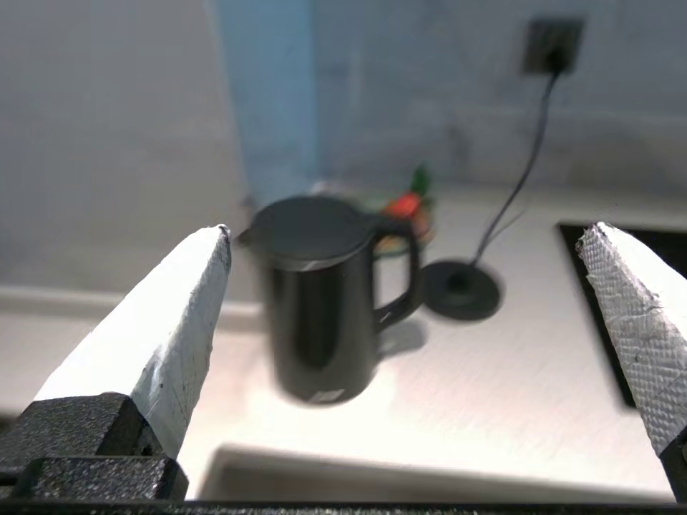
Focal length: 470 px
Camera distance of the surface at x=463, y=374?
=> about 60.6 cm
At which pixel can you see the kettle, and how far away, in centimeters?
=> x=322, y=301, 47.7 cm
